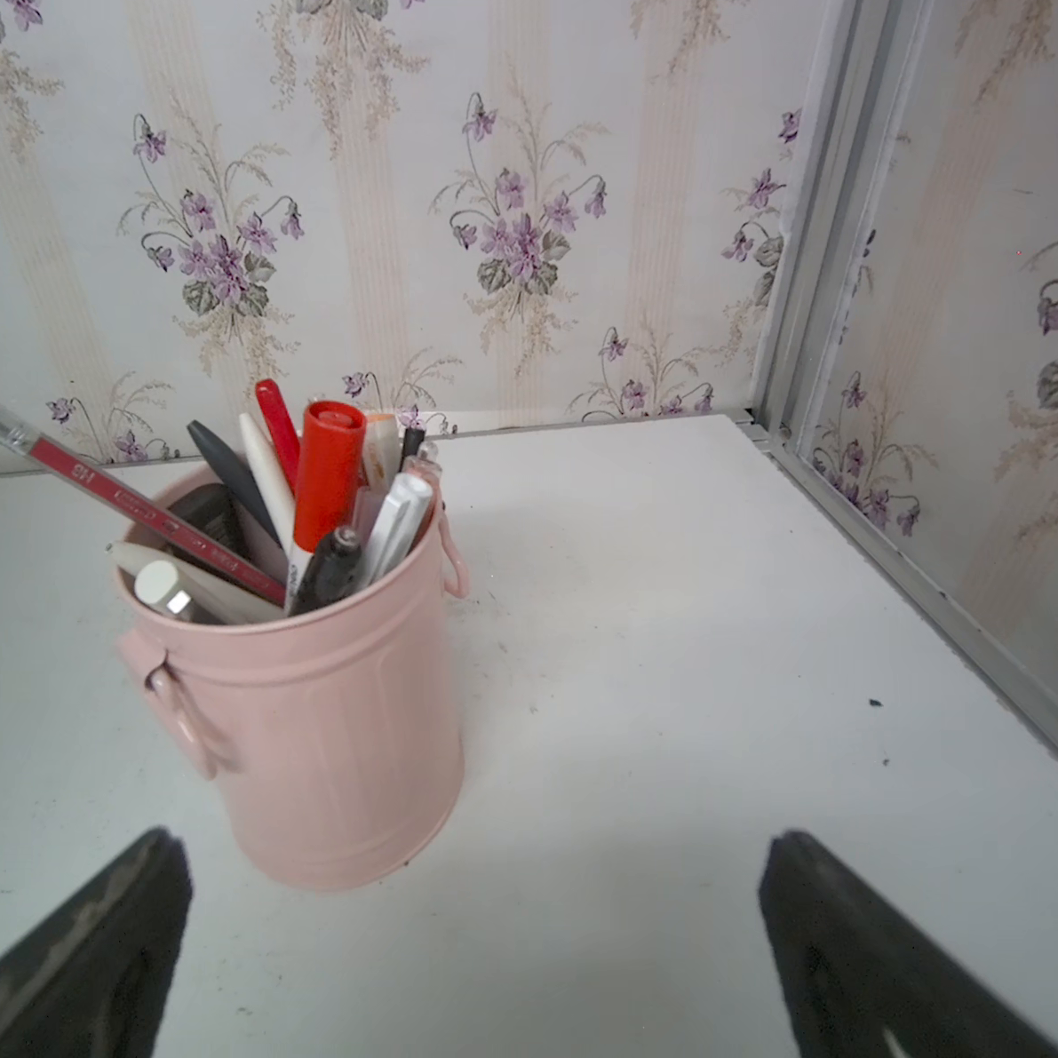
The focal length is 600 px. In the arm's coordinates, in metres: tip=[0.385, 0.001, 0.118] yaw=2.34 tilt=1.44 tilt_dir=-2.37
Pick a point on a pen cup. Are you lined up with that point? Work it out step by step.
Pen cup: at (334, 730)
Going straight down, the gripper lands: below the picture
Error right in the picture: about -0.037 m
Error up in the picture: about 0.057 m
Picture right, in the arm's axes = (cos(yaw), sin(yaw)) = (cos(2.34), sin(2.34)) = (-0.696, 0.718)
Picture up, in the arm's axes = (-sin(yaw), cos(yaw)) = (-0.718, -0.696)
Move = error right * picture right + error up * picture up = -0.037 * (-0.696, 0.718) + 0.057 * (-0.718, -0.696) = (-0.015, -0.066) m
Goal = tip + move = (0.385, 0.001) + (-0.015, -0.066) = (0.370, -0.065) m
Distance to move = sqrt((-0.015)^2 + (-0.066)^2) = 0.068 m
Lined up (within 0.02 m)? 0.068 >= 0.02, so no
